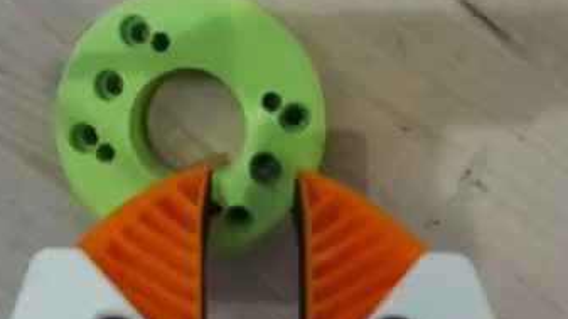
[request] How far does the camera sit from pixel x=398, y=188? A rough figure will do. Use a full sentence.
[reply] In camera coordinates, pixel x=398, y=188 has a depth of 22 centimetres.
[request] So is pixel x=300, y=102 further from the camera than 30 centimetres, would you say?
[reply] No
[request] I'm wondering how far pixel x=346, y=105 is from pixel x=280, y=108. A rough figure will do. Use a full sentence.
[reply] The actual distance between pixel x=280, y=108 and pixel x=346, y=105 is close to 3 centimetres.
